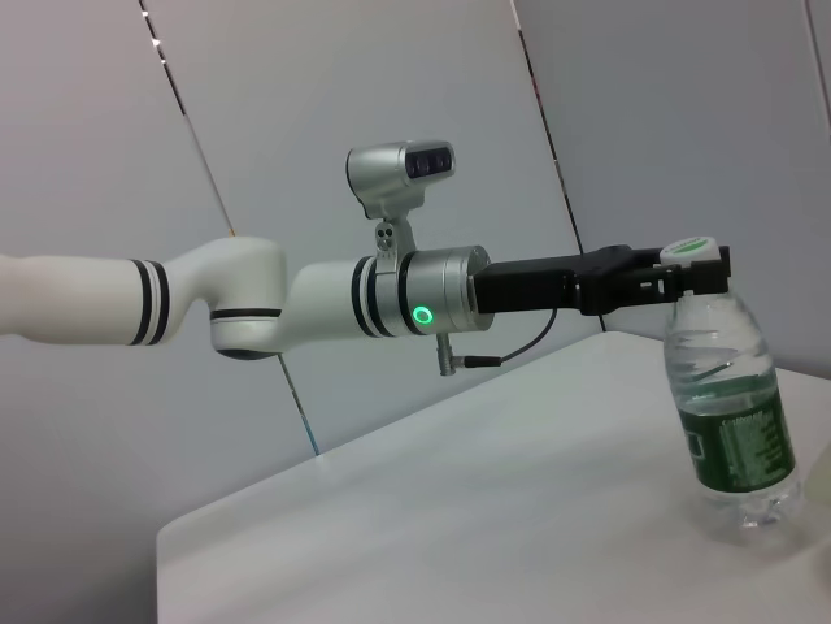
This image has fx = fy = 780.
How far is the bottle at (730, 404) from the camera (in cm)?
49.6
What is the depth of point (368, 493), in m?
0.77
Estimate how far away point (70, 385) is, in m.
0.81
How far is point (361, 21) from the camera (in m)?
0.86
